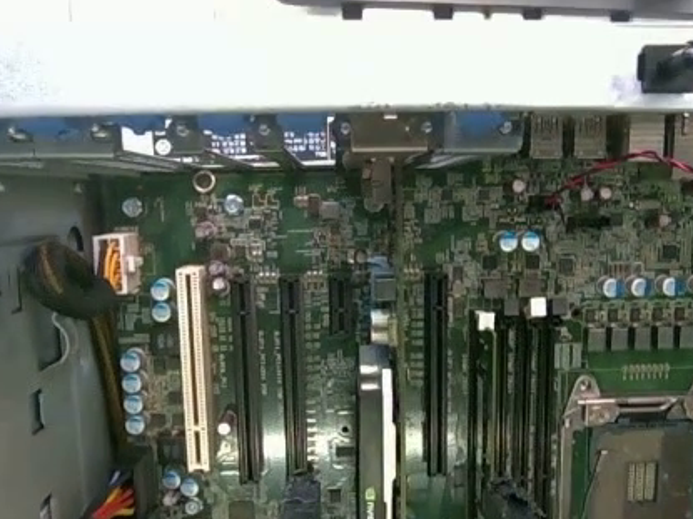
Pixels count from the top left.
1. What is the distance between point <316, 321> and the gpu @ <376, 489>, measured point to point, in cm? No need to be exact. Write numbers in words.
nine centimetres
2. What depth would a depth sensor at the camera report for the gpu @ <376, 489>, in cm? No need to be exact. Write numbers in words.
twenty-one centimetres
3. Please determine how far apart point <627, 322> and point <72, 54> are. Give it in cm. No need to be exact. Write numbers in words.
twenty-five centimetres
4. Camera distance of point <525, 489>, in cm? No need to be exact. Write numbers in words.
twenty-nine centimetres
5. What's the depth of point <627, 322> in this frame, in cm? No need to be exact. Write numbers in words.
twenty-eight centimetres
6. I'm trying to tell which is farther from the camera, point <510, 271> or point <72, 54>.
point <510, 271>
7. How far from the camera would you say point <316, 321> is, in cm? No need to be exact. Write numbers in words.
twenty-eight centimetres
